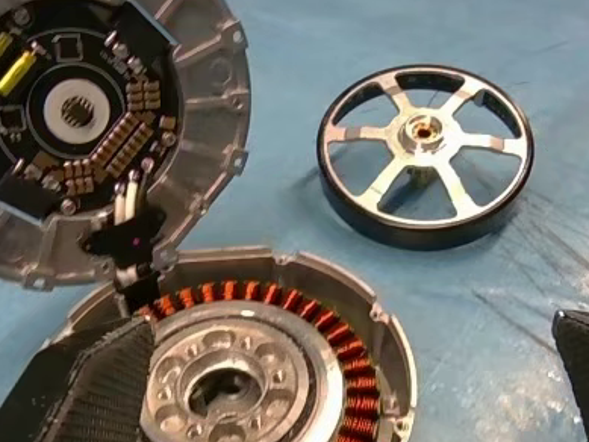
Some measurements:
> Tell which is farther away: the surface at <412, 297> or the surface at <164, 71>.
surface at <412, 297>
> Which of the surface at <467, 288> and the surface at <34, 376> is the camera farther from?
surface at <467, 288>
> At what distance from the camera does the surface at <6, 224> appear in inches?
5.9
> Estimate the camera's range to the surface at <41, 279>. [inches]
6.2
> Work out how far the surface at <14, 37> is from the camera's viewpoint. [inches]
5.5
